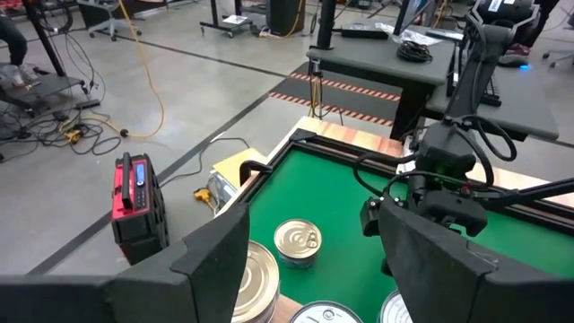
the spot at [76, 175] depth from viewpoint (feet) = 6
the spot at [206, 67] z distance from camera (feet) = 11
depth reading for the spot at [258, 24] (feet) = 14
